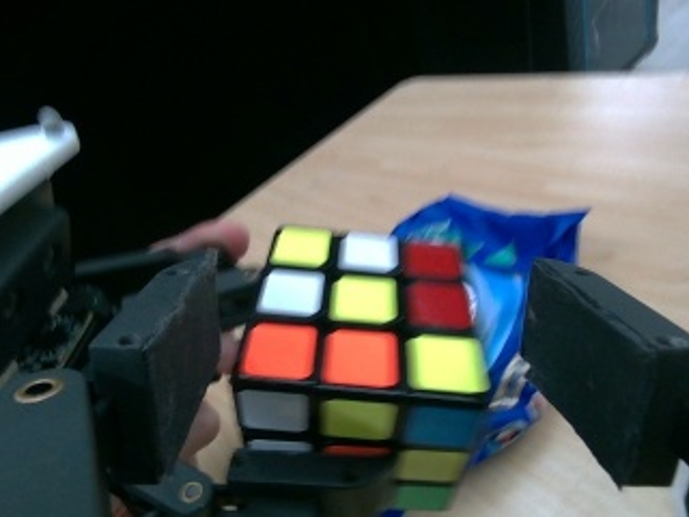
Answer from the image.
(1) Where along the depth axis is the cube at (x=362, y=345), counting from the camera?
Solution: 0.106 m
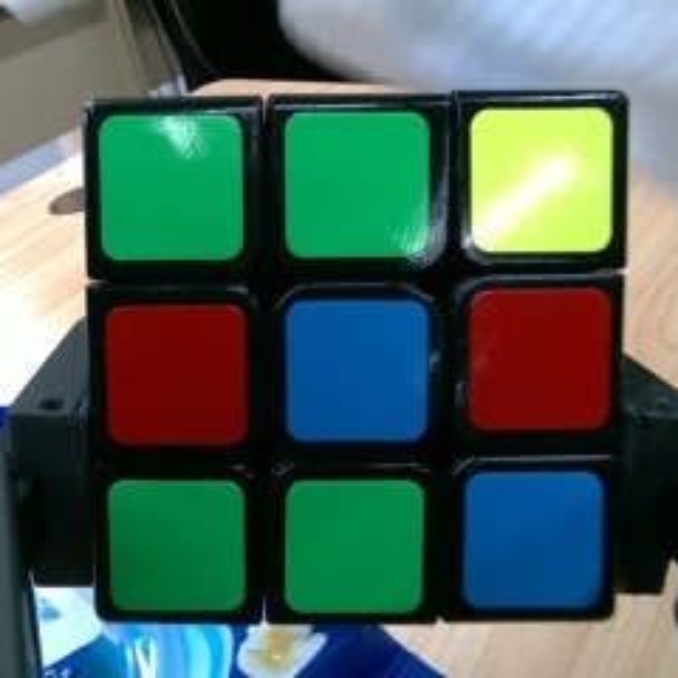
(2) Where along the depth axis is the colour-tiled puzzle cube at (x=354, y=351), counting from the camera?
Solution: 0.067 m
